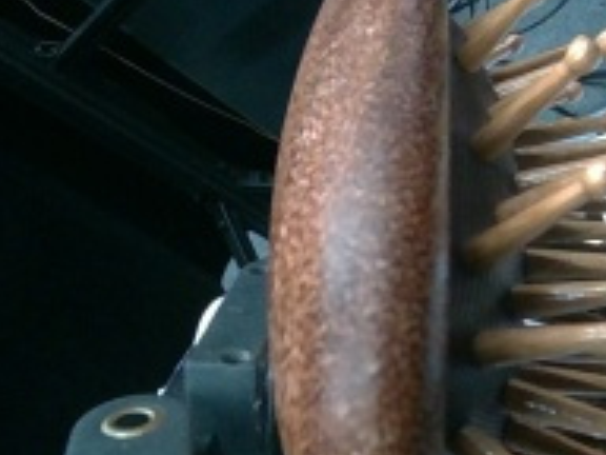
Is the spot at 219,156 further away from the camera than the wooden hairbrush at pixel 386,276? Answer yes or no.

yes

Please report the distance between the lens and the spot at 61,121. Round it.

Roughly 164 cm.

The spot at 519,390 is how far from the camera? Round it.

The depth is 8 cm.

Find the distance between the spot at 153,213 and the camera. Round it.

I'd say 172 cm.

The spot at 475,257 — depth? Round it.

Around 7 cm.

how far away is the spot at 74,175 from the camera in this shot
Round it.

Roughly 161 cm.

